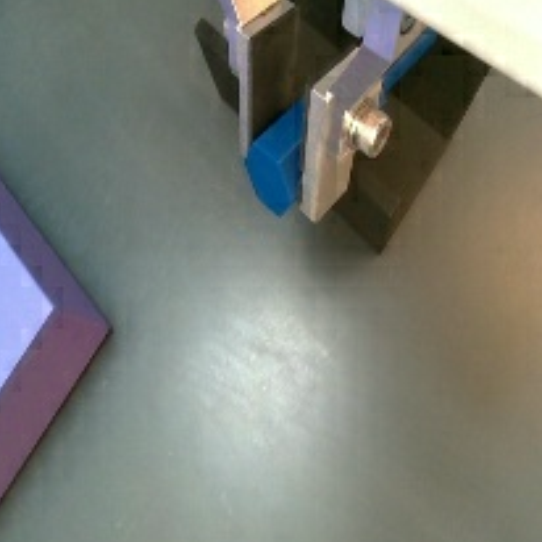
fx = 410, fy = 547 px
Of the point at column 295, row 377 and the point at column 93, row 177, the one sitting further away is the point at column 93, row 177.
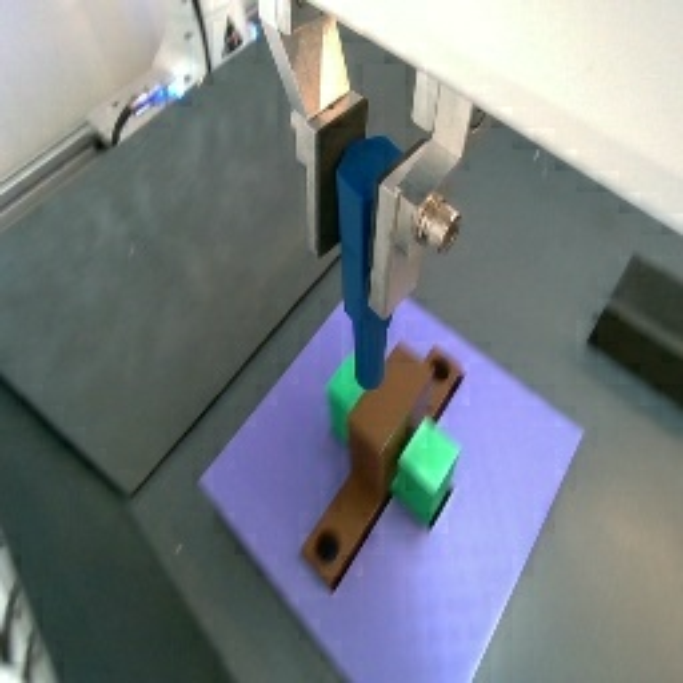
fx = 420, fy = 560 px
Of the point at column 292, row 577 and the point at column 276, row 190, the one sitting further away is the point at column 276, row 190.
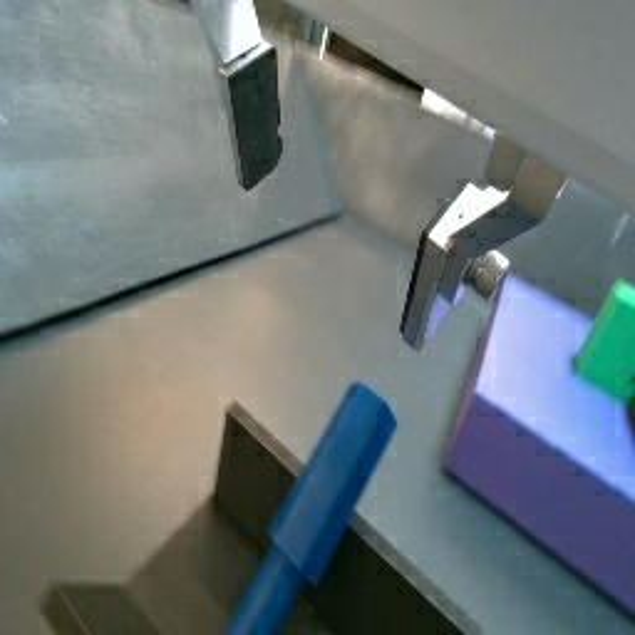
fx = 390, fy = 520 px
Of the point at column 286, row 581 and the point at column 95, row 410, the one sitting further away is the point at column 95, row 410.
